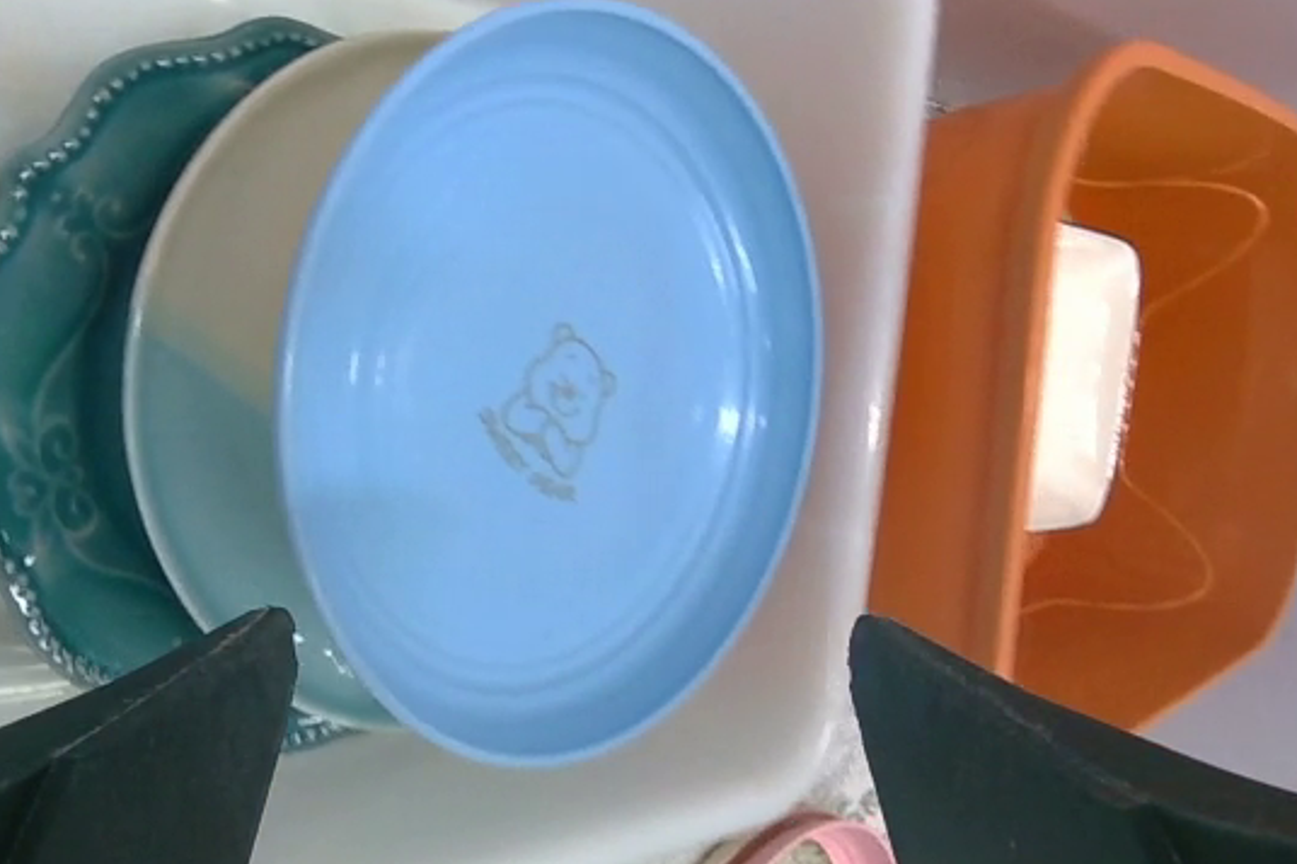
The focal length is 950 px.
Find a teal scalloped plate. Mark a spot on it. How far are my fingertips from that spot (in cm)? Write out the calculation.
Where the fingertips would meet: at (569, 634), depth ≈ 14.9 cm
Teal scalloped plate: at (30, 315), depth ≈ 22.1 cm
Forward = object depth − fingertip depth = 22.1 − 14.9 = 7.2 cm
Right of the fingertips ≈ -12.7 cm
Down from the fingertips ≈ -6.6 cm
Distance = √(forward² + right² + down²) = √(7.2² + (-12.7)² + (-6.6)²) = 16.0 cm
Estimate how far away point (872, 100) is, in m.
0.306
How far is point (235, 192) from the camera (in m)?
0.232
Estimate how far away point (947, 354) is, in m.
0.324
